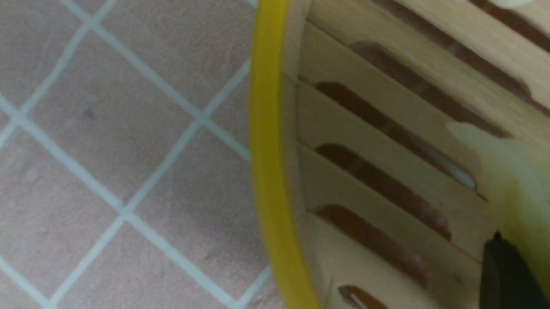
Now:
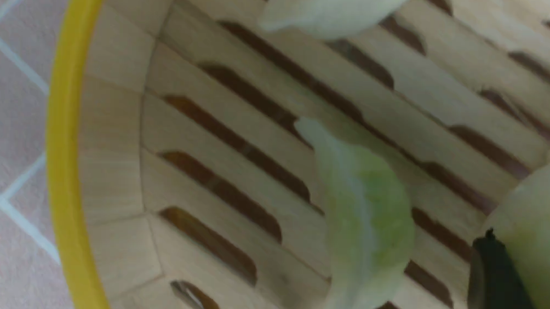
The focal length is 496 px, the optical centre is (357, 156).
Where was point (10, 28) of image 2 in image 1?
[114, 24]
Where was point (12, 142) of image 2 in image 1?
[130, 146]
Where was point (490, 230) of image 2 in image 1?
on the gripper
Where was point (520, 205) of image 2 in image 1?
out of view
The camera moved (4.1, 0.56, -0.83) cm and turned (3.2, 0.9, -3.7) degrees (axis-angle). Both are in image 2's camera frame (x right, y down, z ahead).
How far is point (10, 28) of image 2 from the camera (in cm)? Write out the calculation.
Match in image 1: (114, 24)
Lens distortion: small
Corrected for the turn = (114, 24) rotated by (-3.2, -0.9, 3.7) degrees = (116, 37)
Parallax in x = 116 - 10 = 106 px
Pixels from centre = 116 - 357 = -241 px
Depth = (focal length * move right - pixels from centre * move ahead) / parallax = (496 * 4.1 - (-241) * (-0.83)) / 106 = (2033.6 - 200.03) / 106 = 1833.57 / 106 = 17.3 cm
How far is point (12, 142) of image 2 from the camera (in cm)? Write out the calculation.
Match in image 1: (130, 146)
Lens distortion: small
Corrected for the turn = (130, 146) rotated by (-3.2, -0.9, 3.7) degrees = (121, 159)
Parallax in x = 121 - 12 = 109 px
Pixels from centre = 121 - 357 = -236 px
Depth = (focal length * move right - pixels from centre * move ahead) / parallax = (496 * 4.1 - (-236) * (-0.83)) / 109 = (2033.6 - 195.88) / 109 = 1837.72 / 109 = 16.9 cm
